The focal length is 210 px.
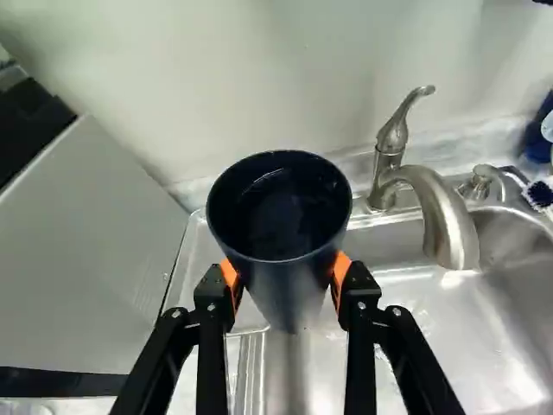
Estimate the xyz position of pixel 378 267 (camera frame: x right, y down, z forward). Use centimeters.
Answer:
(25.8, 14.1, 56.4)

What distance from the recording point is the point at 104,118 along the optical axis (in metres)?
0.409

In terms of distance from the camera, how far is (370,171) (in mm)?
497

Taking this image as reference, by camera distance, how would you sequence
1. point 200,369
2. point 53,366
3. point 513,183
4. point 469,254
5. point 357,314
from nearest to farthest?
point 200,369 → point 357,314 → point 469,254 → point 53,366 → point 513,183

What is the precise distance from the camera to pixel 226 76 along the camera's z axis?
1.181ft

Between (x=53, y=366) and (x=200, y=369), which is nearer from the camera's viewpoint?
(x=200, y=369)

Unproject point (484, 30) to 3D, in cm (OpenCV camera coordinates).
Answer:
(31.9, -29.6, 31.0)

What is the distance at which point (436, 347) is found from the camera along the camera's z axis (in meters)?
0.468

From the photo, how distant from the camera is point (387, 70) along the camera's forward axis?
35.7cm

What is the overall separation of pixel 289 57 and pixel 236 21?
93 millimetres

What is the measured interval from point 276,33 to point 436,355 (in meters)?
0.713

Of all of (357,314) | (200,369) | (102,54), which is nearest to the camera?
(200,369)

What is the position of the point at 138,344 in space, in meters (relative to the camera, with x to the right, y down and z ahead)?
(-0.253, 0.224, 0.355)

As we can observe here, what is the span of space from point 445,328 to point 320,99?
1.929 ft

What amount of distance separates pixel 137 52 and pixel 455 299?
836mm

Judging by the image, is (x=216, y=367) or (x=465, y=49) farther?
(x=465, y=49)

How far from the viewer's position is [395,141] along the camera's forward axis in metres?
0.334

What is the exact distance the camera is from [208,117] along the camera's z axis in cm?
41.6

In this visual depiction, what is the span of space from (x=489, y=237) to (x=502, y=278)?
115mm

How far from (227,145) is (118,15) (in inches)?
9.92

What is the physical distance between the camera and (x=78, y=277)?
0.284m

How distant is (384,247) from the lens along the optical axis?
20.08 inches

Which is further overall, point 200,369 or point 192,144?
point 192,144
